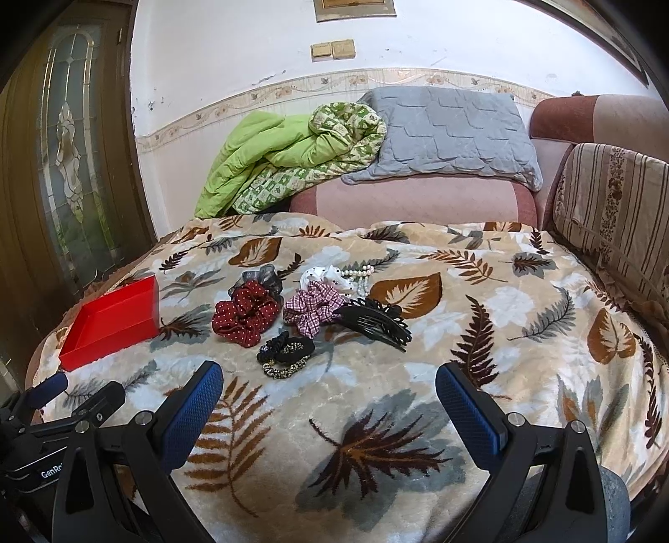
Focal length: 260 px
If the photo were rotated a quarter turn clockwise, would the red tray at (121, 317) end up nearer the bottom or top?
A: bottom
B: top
B
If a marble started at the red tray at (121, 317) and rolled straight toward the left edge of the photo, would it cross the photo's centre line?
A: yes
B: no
B
